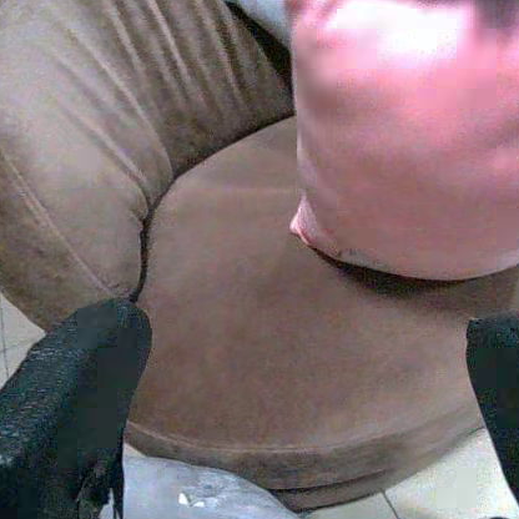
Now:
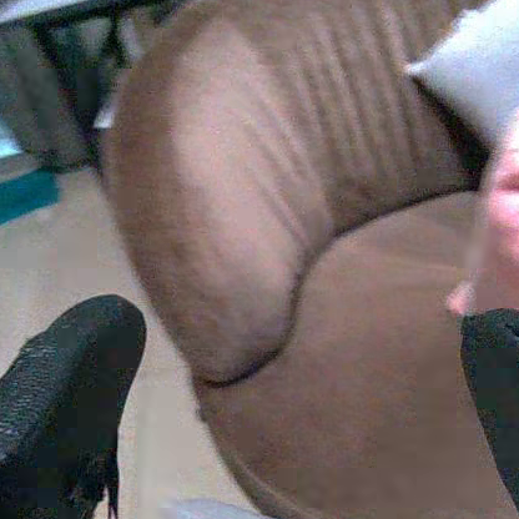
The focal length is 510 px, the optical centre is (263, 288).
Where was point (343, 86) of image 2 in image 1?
[158, 13]
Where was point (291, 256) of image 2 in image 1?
[133, 200]
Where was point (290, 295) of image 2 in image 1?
[138, 240]
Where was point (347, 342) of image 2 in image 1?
[201, 277]
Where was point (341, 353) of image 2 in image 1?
[196, 288]
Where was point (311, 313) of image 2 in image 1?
[162, 255]
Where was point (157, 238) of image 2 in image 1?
out of view
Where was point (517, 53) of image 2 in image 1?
out of view
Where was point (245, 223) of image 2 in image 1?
[73, 170]
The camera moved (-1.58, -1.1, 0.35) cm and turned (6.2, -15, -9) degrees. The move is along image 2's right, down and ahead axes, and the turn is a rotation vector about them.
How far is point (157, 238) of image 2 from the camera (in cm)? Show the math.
Match in image 1: out of view, so can't triangulate
Depth by eye ≈ 50.7 cm
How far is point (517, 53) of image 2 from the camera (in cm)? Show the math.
Match in image 1: out of view, so can't triangulate
Depth by eye ≈ 58.8 cm
